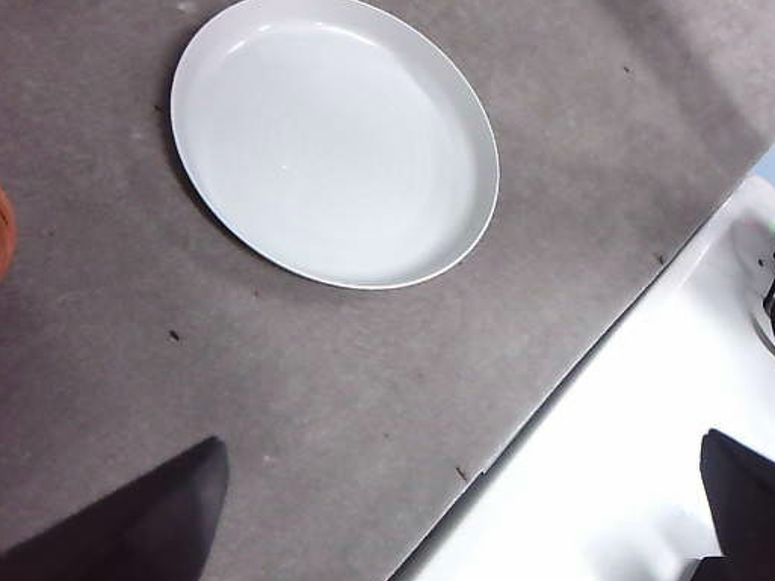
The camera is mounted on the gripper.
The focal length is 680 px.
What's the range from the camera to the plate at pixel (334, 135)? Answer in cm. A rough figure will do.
40 cm
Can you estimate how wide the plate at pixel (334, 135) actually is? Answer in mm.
187 mm
